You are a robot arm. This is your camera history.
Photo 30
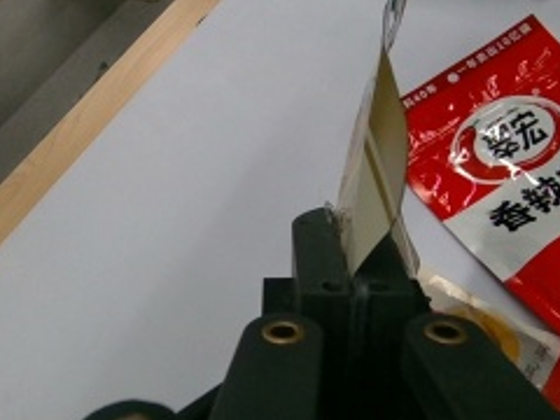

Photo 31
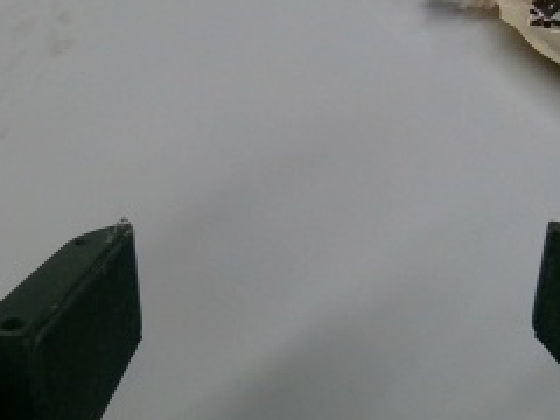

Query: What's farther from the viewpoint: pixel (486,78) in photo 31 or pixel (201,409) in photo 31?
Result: Pixel (486,78) in photo 31
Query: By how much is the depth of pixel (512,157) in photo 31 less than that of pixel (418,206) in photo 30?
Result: 18.3 cm
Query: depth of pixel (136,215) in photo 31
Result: 17.7 cm
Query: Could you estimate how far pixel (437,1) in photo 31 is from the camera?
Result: 22.0 cm
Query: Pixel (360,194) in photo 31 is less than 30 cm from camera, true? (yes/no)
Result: Yes
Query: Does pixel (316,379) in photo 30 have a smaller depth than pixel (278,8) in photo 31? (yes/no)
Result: Yes
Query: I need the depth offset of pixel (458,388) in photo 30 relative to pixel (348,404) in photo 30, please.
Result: -2.1 cm
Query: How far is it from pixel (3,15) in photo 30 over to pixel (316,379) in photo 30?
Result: 231.3 cm
